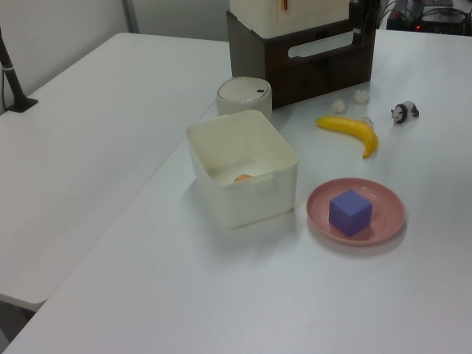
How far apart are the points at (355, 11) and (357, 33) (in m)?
0.057
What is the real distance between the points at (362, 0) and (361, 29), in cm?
6.6
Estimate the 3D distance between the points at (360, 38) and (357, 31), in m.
0.020
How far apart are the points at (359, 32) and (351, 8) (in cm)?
6.4
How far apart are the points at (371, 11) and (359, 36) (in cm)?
8.3
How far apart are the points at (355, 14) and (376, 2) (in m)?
0.084
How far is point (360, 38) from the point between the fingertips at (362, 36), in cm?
4.0
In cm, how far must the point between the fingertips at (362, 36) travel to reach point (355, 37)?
4.5
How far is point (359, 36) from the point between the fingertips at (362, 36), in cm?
4.6
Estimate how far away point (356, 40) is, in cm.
110.6
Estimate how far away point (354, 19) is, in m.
1.085
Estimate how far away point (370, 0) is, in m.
1.066
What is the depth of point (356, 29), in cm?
109.2
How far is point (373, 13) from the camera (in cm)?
113.3
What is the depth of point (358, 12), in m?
1.046
